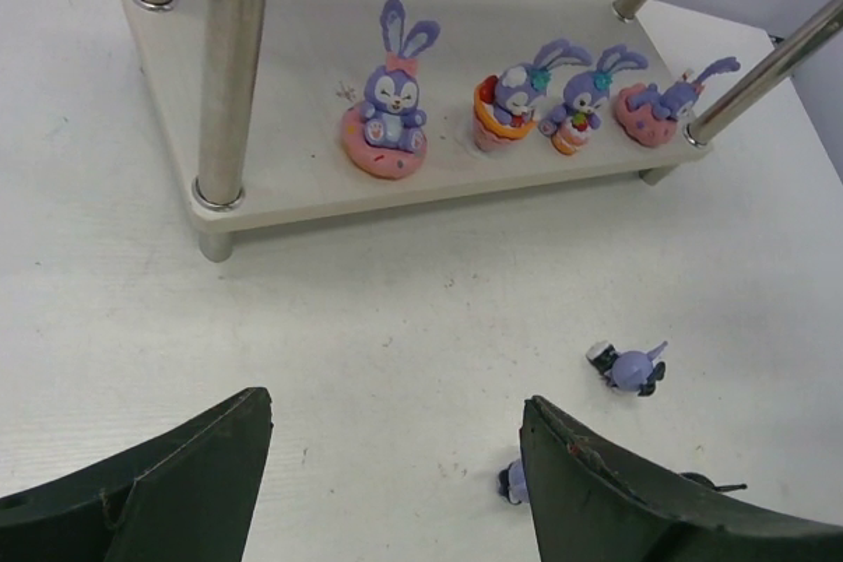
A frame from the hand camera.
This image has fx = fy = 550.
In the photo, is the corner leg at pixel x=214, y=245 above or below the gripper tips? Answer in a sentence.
The corner leg at pixel x=214, y=245 appears above the gripper tips in the photo.
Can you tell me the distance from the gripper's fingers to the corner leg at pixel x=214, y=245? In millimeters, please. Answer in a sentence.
The corner leg at pixel x=214, y=245 is located 261 millimeters from the end effector's fingertips.
